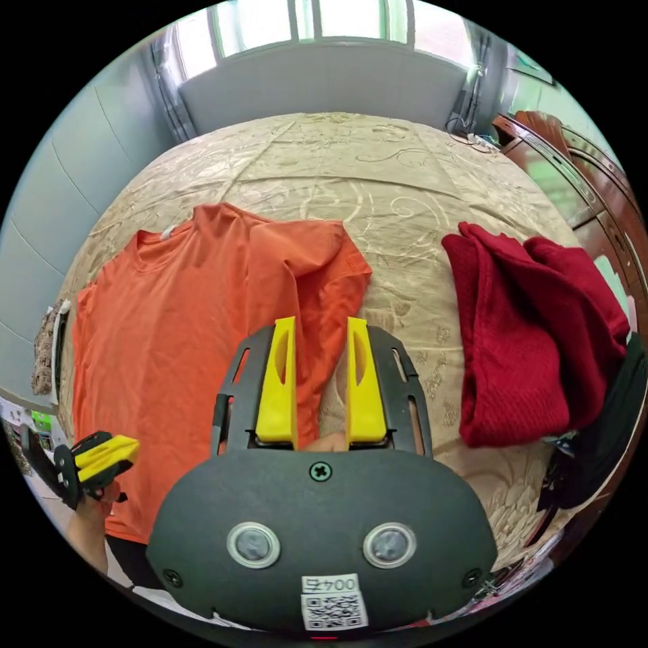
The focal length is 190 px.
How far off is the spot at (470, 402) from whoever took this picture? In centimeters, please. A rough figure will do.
19 centimeters
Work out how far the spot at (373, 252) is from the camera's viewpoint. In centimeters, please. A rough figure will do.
28 centimeters
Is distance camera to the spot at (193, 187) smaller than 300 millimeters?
no
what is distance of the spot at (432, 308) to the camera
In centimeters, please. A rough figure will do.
25 centimeters
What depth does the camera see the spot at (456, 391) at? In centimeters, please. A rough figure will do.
21 centimeters
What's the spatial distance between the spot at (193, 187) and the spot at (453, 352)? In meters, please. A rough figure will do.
0.75 meters
